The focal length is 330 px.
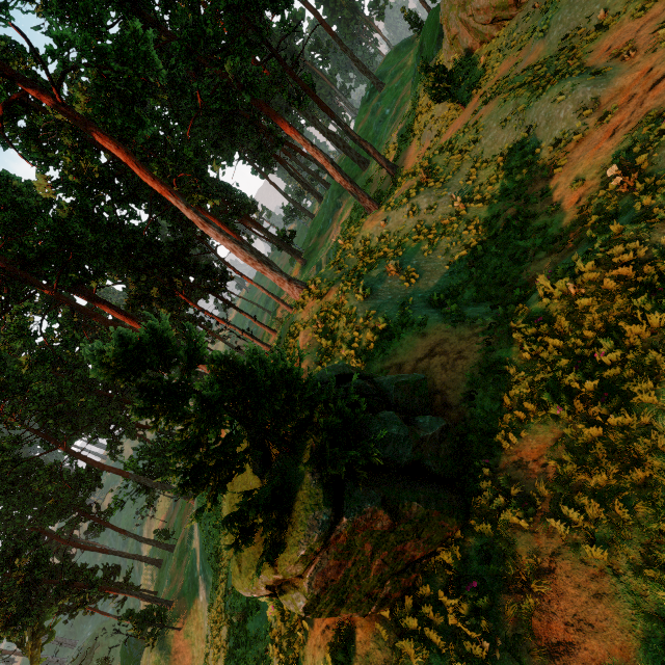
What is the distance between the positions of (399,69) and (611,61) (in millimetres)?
42498

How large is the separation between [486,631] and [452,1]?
2870cm

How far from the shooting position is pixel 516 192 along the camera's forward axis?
1263 cm

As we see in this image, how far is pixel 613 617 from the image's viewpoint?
416 centimetres

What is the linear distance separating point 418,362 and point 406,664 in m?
6.56

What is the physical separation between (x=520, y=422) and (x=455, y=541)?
8.37 feet

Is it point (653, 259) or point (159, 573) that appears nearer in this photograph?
point (653, 259)

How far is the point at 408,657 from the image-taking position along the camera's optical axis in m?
5.13

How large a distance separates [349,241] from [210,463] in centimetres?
1569

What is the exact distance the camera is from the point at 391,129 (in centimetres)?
3828

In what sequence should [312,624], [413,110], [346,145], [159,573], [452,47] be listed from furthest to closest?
1. [159,573]
2. [346,145]
3. [413,110]
4. [452,47]
5. [312,624]

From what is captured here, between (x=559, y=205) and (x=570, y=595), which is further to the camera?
(x=559, y=205)

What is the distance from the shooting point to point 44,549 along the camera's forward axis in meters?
31.8

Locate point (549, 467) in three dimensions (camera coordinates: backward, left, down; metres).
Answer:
(-5.72, -3.73, 2.32)

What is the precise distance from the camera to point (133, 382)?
4.59 m

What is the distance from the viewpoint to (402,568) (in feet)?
18.3

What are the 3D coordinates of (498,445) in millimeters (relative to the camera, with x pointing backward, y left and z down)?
(-6621, -3300, 2245)

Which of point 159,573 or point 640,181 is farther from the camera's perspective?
point 159,573

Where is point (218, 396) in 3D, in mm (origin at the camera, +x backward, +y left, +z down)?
(-4457, 1525, 857)

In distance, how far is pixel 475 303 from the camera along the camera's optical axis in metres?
11.0

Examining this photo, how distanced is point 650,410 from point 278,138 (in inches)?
1661

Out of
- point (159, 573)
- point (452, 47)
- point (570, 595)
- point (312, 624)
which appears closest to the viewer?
point (570, 595)

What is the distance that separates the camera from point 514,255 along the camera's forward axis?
10.9 m
